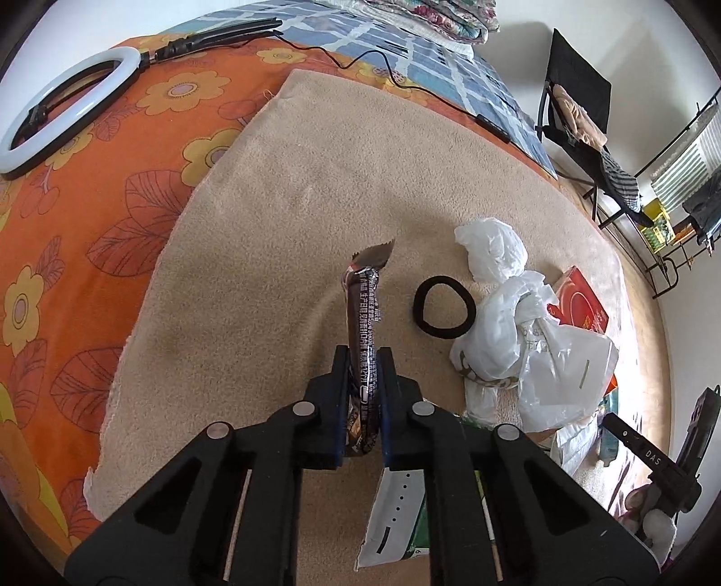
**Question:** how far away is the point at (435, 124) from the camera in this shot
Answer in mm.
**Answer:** 265 millimetres, roughly.

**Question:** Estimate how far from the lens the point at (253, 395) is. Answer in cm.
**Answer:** I'd estimate 11.6 centimetres.

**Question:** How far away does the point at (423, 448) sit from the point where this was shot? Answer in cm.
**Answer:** Its depth is about 6.5 centimetres.

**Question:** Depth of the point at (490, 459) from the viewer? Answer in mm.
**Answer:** The camera is 61 millimetres from the point at (490, 459).

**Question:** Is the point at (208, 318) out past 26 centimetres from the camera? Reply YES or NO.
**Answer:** NO

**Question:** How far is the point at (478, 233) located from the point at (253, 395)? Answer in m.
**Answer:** My estimate is 0.169 metres.

